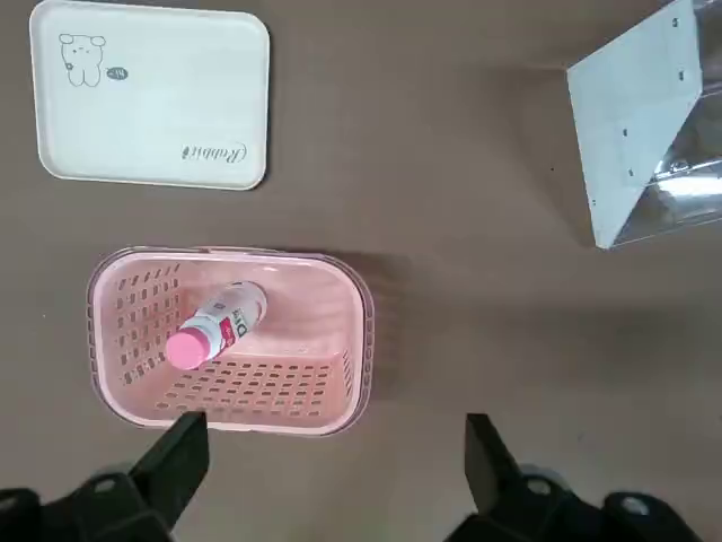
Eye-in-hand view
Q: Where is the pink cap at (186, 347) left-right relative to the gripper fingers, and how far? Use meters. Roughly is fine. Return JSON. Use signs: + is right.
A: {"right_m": -0.17}
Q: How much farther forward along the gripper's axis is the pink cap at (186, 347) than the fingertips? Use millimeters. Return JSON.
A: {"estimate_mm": 258}
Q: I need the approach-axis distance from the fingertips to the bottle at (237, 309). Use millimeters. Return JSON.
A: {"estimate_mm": 348}
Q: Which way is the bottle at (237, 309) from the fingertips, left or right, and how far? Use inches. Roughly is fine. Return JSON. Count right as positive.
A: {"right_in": -6}
